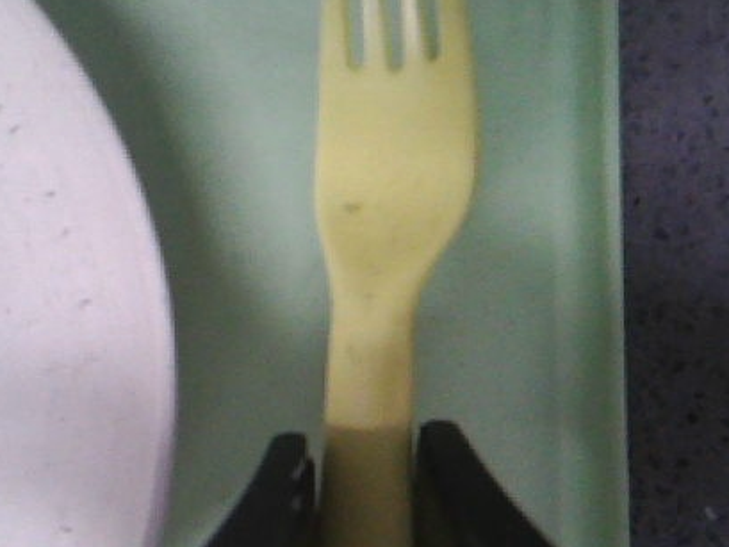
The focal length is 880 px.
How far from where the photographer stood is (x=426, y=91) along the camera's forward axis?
12.8cm

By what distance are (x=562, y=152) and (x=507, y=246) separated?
0.068 feet

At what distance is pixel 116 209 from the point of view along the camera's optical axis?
0.474ft

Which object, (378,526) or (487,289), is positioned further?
(487,289)

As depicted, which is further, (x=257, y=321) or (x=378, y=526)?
(x=257, y=321)

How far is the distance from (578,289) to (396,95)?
58 millimetres

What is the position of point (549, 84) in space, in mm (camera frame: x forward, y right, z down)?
(168, 36, -36)

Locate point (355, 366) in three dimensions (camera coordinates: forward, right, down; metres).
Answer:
(0.115, -0.001, 0.012)

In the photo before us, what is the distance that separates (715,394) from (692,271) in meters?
0.024

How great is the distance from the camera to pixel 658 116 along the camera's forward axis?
0.173m

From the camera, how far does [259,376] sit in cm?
16.4

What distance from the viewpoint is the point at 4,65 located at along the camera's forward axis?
15.2 cm

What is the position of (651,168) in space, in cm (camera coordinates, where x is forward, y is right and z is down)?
(17.3, 5.6, -2.1)

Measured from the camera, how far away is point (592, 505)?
16.2 cm

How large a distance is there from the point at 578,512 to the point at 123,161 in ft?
0.334

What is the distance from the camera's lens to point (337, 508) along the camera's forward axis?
10.6 cm

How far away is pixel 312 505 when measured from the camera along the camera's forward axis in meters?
0.099

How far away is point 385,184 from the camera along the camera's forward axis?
0.125 m

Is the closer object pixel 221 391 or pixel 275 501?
pixel 275 501

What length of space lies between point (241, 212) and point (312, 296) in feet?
0.068
